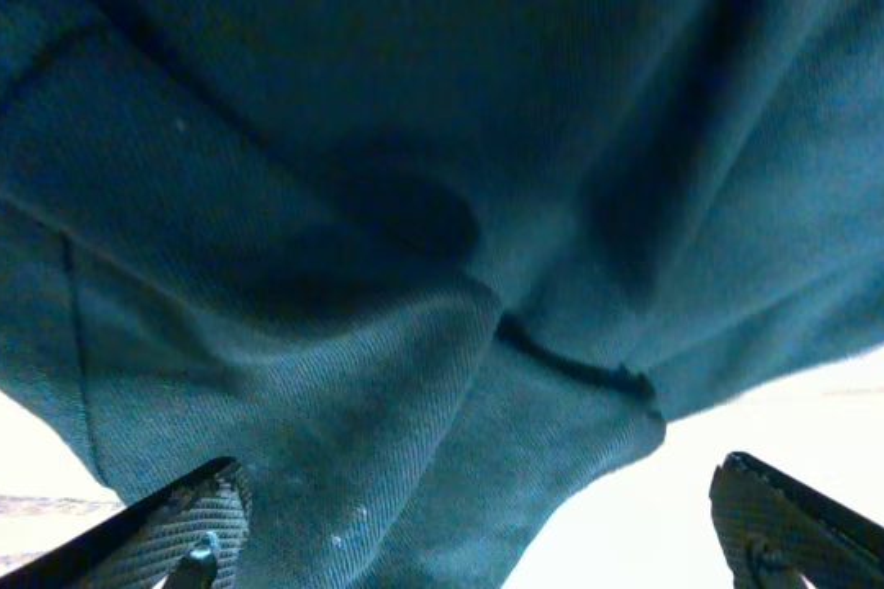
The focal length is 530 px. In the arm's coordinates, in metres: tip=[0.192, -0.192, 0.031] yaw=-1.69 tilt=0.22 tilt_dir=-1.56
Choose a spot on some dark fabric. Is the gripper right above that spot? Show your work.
Dark fabric: pixel (388, 244)
Where the gripper would land: (451, 394)
Gap right in the image ≈ -0.011 m
Gap up in the image ≈ 0.033 m
Image right, in the arm's axes = (cos(yaw), sin(yaw)) = (cos(-1.69), sin(-1.69)) = (-0.119, -0.993)
Image up, in the arm's axes = (-sin(yaw), cos(yaw)) = (0.993, -0.119)
Move = gap right × image right + gap up × image up = -0.011 × (-0.119, -0.993) + 0.033 × (0.993, -0.119) = (0.034, 0.007) m
Goal = tip + move = (0.192, -0.192) + (0.034, 0.007) = (0.226, -0.185) m
Distance to move = √(0.034² + 0.007²) = 0.035 m
Lined up (within 0.02 m)? 0.035 ≥ 0.02, so no
